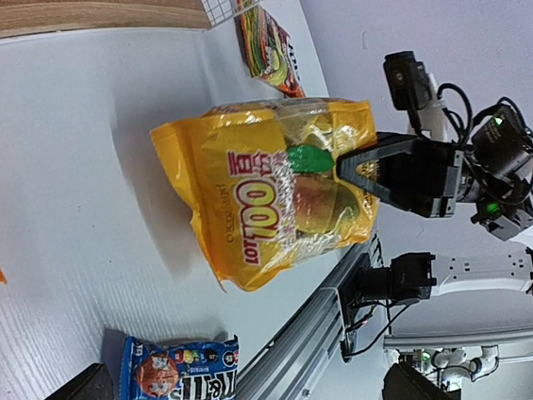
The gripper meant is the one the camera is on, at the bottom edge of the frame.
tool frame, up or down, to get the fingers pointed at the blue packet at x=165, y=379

down

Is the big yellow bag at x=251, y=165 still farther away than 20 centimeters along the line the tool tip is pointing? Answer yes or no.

No

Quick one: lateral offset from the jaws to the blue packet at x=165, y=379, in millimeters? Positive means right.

-58

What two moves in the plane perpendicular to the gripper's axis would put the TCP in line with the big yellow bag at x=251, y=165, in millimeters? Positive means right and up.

[1, 33]

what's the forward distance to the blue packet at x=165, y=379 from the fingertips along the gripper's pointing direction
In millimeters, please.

71

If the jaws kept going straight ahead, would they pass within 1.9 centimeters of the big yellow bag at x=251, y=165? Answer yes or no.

No

